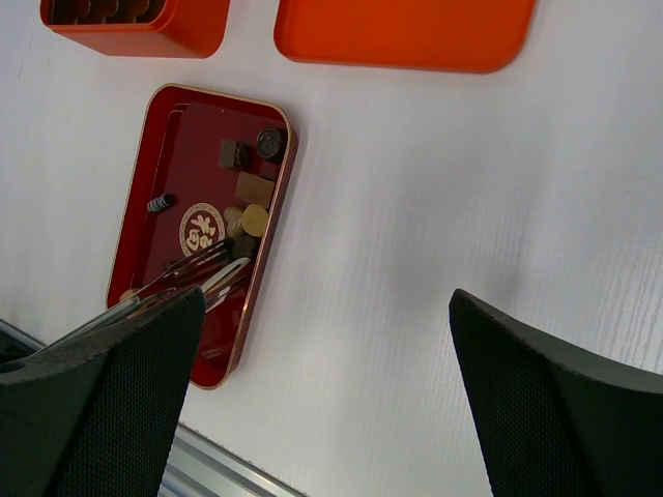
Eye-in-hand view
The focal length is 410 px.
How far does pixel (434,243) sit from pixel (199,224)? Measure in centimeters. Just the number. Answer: 21.0
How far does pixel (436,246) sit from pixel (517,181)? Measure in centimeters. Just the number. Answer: 6.3
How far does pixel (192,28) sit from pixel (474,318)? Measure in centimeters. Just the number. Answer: 32.7
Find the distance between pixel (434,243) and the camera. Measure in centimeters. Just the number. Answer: 26.6
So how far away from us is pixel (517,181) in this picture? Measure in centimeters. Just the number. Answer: 24.3
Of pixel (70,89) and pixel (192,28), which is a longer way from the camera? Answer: pixel (70,89)
